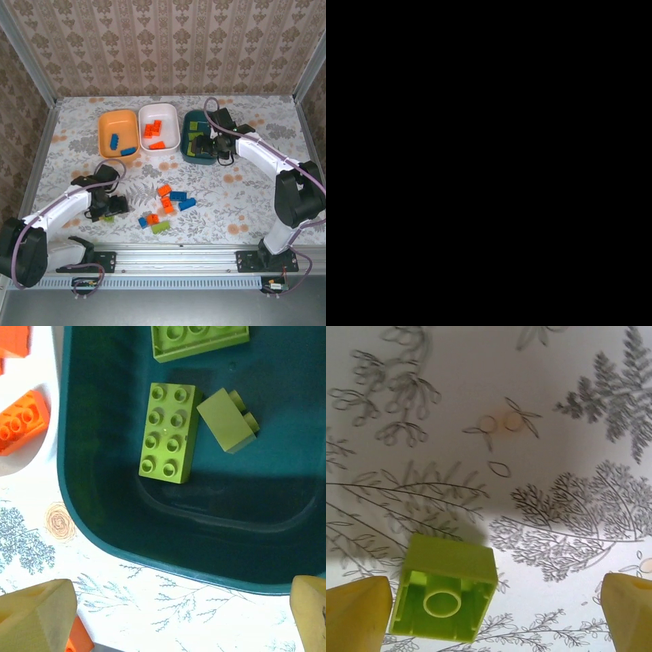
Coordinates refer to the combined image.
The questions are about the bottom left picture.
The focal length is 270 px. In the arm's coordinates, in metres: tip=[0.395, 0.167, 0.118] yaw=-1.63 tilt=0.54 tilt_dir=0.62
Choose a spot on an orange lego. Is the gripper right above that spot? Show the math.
Orange lego: at (80, 638)
Going straight down, the gripper lands at: (219, 548)
Gap right in the image ~ -0.132 m
Gap up in the image ~ -0.098 m
Image right, in the arm's axes = (cos(yaw), sin(yaw)) = (cos(-1.63), sin(-1.63)) = (-0.059, -0.998)
Image up, in the arm's axes = (-sin(yaw), cos(yaw)) = (0.998, -0.059)
Move = gap right * image right + gap up * image up = -0.132 * (-0.059, -0.998) + (-0.098) * (0.998, -0.059) = (-0.090, 0.138) m
Goal = tip + move = (0.395, 0.167) + (-0.090, 0.138) = (0.305, 0.305) m
Length of the move = sqrt((-0.090)**2 + 0.138**2) = 0.165 m
Lined up (within 0.02 m)? 0.165 >= 0.02, so no
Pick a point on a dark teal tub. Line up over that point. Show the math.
Dark teal tub: at (96, 523)
Going straight down, the gripper lands at: (219, 548)
Gap right in the image ~ -0.069 m
Gap up in the image ~ 0.015 m
Image right, in the arm's axes = (cos(yaw), sin(yaw)) = (cos(-1.63), sin(-1.63)) = (-0.059, -0.998)
Image up, in the arm's axes = (-sin(yaw), cos(yaw)) = (0.998, -0.059)
Move = gap right * image right + gap up * image up = -0.069 * (-0.059, -0.998) + 0.015 * (0.998, -0.059) = (0.019, 0.068) m
Goal = tip + move = (0.395, 0.167) + (0.019, 0.068) = (0.414, 0.235) m
Length of the move = sqrt(0.019**2 + 0.068**2) = 0.071 m
Lined up before the move (within 0.02 m)? 0.071 >= 0.02, so no
